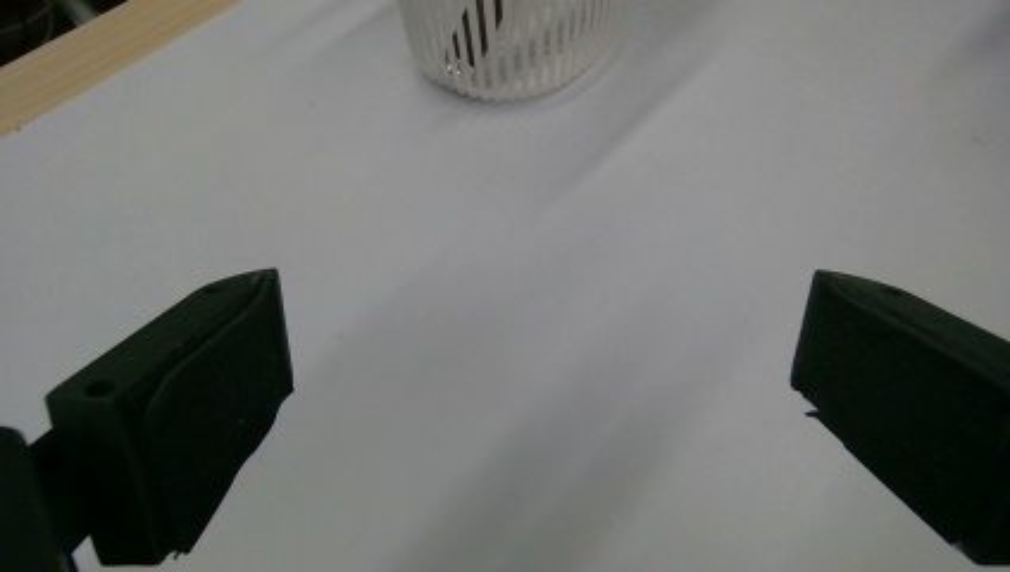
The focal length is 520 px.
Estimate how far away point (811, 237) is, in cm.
22.8
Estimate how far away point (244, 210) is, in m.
0.245
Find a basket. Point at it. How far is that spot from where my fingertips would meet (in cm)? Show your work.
Where the fingertips would meet: at (551, 295), depth ≈ 11.2 cm
Basket: at (508, 53), depth ≈ 23.9 cm
Ahead = object depth - fingertip depth = 23.9 - 11.2 = 12.7 cm
Right of the fingertips ≈ -0.8 cm
Down from the fingertips ≈ -11.0 cm
Straight-line distance = sqrt(ahead^2 + right^2 + down^2) = sqrt(12.7^2 + (-0.8)^2 + (-11.0)^2) = 16.8 cm
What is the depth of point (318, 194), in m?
0.248
